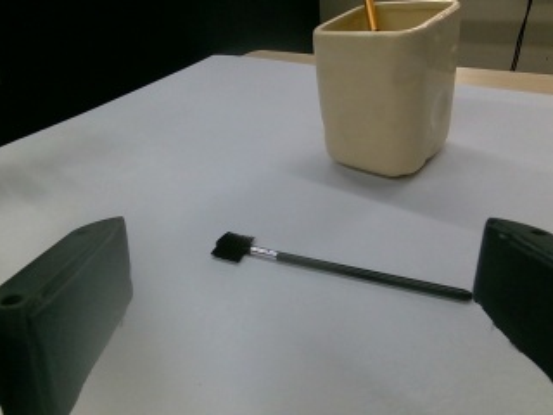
Comparing the spot at (336, 248) and the spot at (241, 121), the more distant object is the spot at (241, 121).
Of the spot at (510, 234) and the small black brush at (334, 265), the more distant from the viewpoint is the small black brush at (334, 265).
The estimated depth of the cream square cup at (387, 83) from the camera is 243 millimeters.
